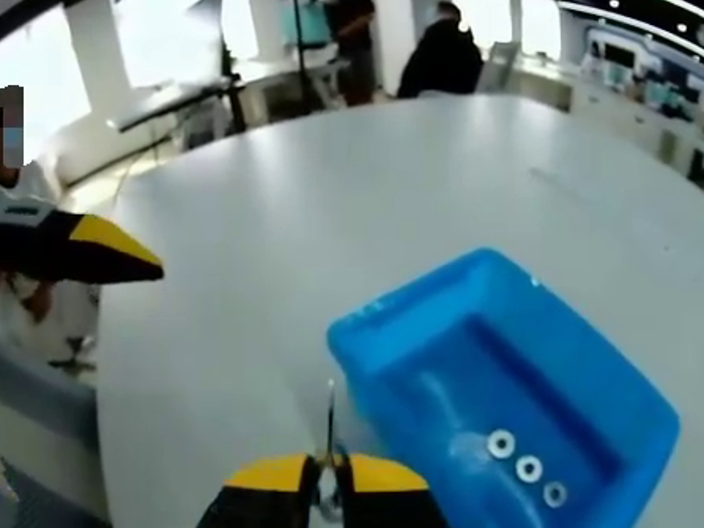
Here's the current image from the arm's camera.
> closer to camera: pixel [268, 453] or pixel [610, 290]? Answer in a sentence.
Pixel [268, 453] is closer to the camera.
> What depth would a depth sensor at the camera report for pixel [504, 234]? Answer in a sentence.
Pixel [504, 234] sits about 0.315 m away.
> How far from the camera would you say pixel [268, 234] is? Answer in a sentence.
It's 0.333 m away.
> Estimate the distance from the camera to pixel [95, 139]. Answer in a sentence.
Its depth is about 2.857 m.
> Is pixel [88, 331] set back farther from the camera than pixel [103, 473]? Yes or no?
yes
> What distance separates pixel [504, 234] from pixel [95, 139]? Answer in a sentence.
That's roughly 4.275 m.
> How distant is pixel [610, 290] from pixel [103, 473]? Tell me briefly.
Around 0.431 m.
